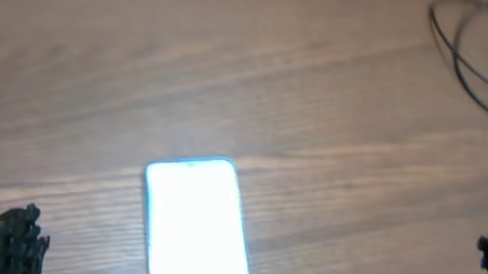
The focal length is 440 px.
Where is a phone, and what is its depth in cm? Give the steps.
Location: (196, 241)
Opposite edges: (146, 244), (244, 237)
Size in the image = √((244 - 146)² + (244 - 237)²) = 98 px
Physical size ≈ 7.8 cm
Depth = focal length · physical size / size in the image = 440 · 7.8 / 98 = 35.0 cm
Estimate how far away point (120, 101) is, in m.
0.383
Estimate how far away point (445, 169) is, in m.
0.463
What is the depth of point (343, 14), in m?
0.523
